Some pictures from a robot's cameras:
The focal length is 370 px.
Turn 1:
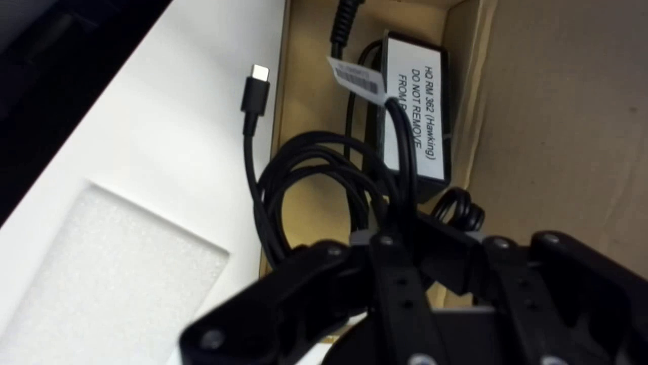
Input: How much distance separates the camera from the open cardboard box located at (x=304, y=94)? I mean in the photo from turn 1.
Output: 276 mm
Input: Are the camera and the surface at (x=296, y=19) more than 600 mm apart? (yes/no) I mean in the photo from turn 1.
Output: no
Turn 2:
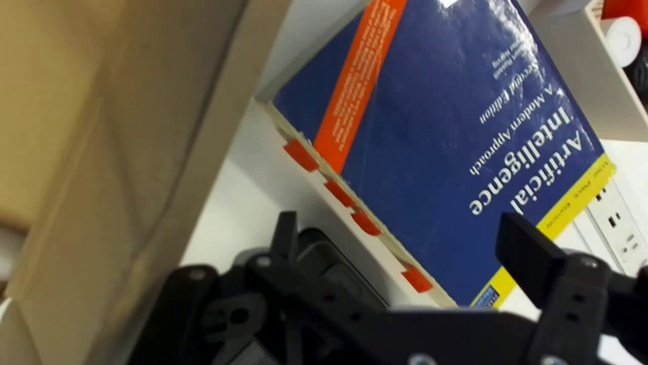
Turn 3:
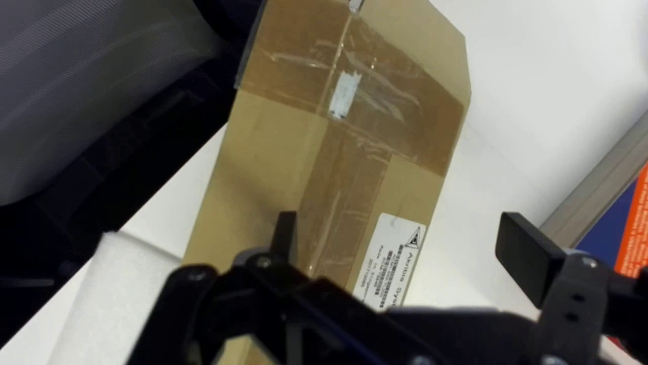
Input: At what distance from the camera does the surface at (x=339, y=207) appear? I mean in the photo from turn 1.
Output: 300 mm
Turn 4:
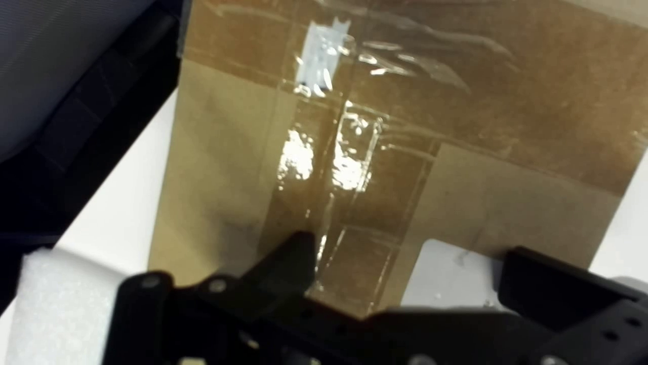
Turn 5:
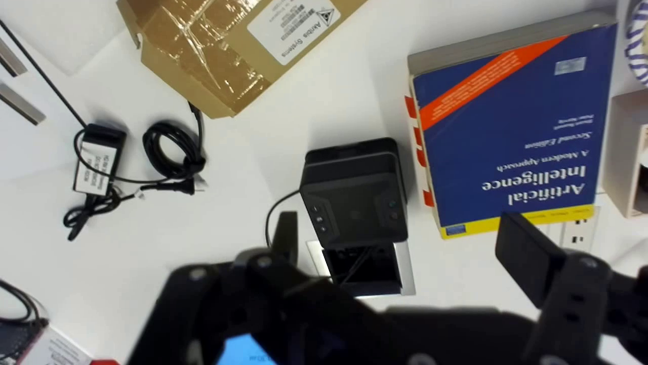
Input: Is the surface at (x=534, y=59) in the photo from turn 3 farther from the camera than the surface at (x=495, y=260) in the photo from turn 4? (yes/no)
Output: yes
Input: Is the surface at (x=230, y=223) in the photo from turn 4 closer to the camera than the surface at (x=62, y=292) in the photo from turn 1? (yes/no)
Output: yes
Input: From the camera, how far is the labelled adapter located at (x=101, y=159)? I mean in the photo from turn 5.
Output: 511 mm
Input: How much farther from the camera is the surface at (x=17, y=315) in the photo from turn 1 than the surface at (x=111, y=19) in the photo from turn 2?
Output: 71 mm
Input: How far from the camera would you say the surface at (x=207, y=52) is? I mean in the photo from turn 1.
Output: 262 mm
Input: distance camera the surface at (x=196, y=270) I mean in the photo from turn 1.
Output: 299 mm
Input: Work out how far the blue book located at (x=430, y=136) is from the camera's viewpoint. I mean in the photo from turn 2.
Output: 268 mm
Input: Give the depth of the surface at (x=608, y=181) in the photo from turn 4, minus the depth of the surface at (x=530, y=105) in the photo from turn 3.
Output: -154 mm
